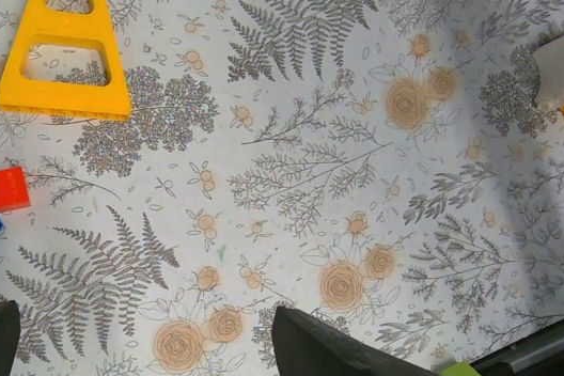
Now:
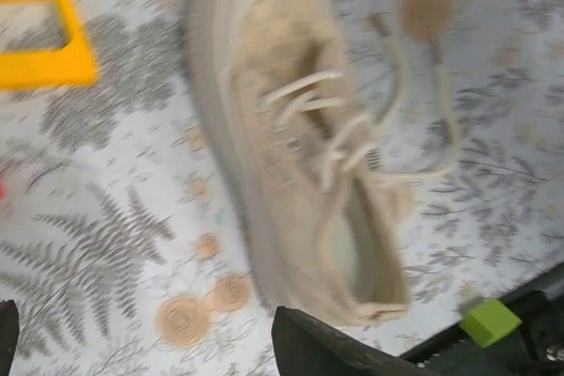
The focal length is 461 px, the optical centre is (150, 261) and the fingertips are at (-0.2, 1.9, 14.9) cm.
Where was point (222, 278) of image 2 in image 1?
[219, 309]
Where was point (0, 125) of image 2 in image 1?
[38, 142]
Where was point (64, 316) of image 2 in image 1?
[67, 325]
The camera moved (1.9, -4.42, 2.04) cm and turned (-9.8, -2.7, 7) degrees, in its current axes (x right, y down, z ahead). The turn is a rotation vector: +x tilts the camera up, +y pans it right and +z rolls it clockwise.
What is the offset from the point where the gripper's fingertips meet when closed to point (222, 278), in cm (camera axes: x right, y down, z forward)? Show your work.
Match in image 1: (219, 309)
Lens distortion: small
Corrected for the turn = (219, 309) rotated by (9.8, 2.7, -7) degrees = (242, 220)
Disparity in y = 220 - 278 = -58 px
Pixels from centre = 220 - 261 = -41 px
Depth = (focal length * move down - pixels from centre * move ahead) / disparity = (461 * (-4.42) - (-41) * 2.04) / (-58) = (-2037.62 - (-83.64)) / (-58) = -1953.98 / (-58) = 33.7 cm
Right of the camera = (x - centre x) * depth / focal length = (222 - 150) * 33.7 / 461 = 5.3 cm
Down from the camera = (y - centre y) * depth / focal length = (278 - 261) * 33.7 / 461 = 1.2 cm
From the fingertips = (right, down, depth) - fingertips = (5.3, 1.2, 33.7) - (-0.2, 1.9, 14.9) = (5.5, -0.7, 18.8) cm
Is that point where the fingertips would close? no
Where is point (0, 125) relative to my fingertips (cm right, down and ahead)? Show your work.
Match in image 1: (38, 142)
Lens distortion: small
Corrected for the turn = (38, 142) rotated by (9.8, 2.7, -7) degrees = (36, 70)
Disparity in y = 70 - 125 = -55 px
Pixels from centre = 70 - 261 = -191 px
Depth = (focal length * move down - pixels from centre * move ahead) / disparity = (461 * (-4.42) - (-191) * 2.04) / (-55) = (-2037.62 - (-389.64)) / (-55) = -1647.98 / (-55) = 30.0 cm
Right of the camera = (x - centre x) * depth / focal length = (0 - 150) * 30.0 / 461 = -9.8 cm
Down from the camera = (y - centre y) * depth / focal length = (125 - 261) * 30.0 / 461 = -8.9 cm
From the fingertips = (right, down, depth) - fingertips = (-9.8, -8.9, 30.0) - (-0.2, 1.9, 14.9) = (-9.6, -10.8, 15.1) cm
Is that point where the fingertips would close? no
